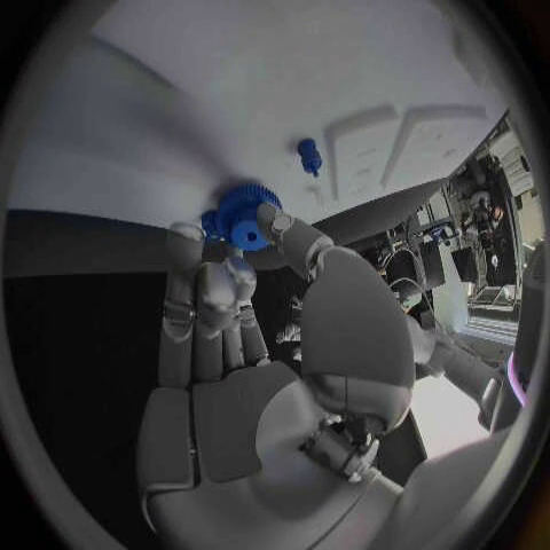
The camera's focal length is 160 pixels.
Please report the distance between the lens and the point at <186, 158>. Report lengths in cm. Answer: 7.7 centimetres.
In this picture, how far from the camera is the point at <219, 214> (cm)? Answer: 12.0 centimetres or so.
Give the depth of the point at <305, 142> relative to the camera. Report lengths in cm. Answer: 8.8 centimetres from the camera.
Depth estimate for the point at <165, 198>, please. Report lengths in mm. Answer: About 101 millimetres.
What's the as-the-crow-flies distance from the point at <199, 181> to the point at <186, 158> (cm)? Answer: The distance is about 2.3 centimetres.
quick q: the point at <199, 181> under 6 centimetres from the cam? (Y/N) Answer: N
